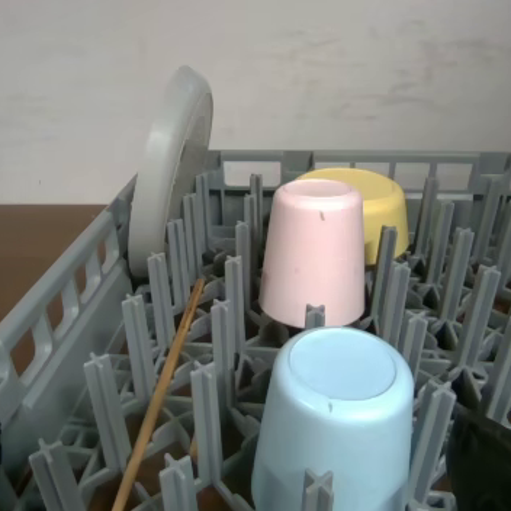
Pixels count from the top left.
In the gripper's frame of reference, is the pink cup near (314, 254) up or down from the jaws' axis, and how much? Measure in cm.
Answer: 4.8 cm down
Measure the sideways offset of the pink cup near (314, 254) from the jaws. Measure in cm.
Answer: 5.7 cm to the right
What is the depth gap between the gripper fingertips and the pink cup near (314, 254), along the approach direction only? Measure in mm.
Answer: Approx. 199 mm
